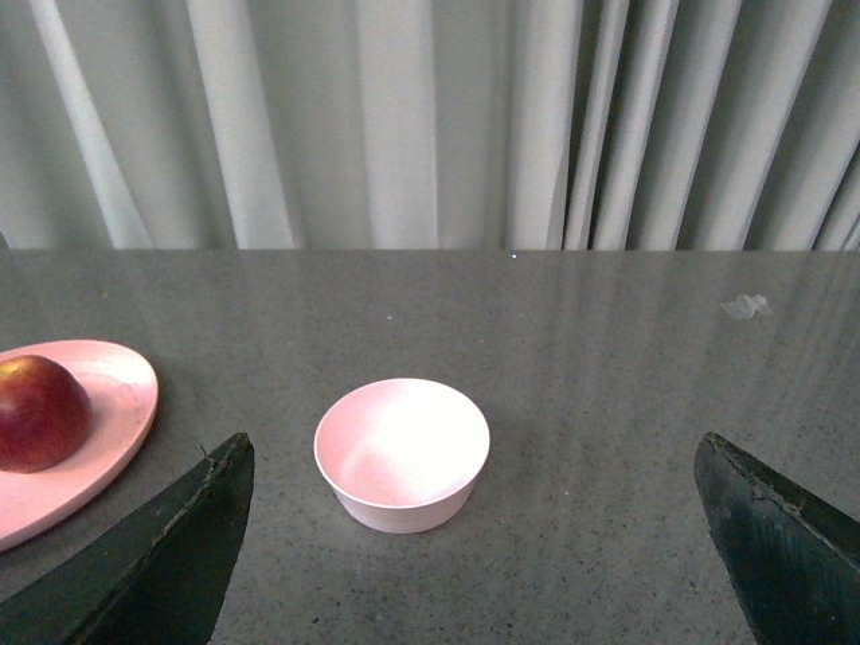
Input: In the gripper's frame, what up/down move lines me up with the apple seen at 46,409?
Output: Down 17.1 cm
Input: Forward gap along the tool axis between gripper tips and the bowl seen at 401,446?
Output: About 24.2 cm
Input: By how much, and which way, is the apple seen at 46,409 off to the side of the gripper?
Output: Left 28.5 cm
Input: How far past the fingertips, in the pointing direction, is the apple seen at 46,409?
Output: About 22.4 cm
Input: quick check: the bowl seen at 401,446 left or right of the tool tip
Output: Left
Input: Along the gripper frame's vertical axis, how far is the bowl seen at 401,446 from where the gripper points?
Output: Down 22.1 cm
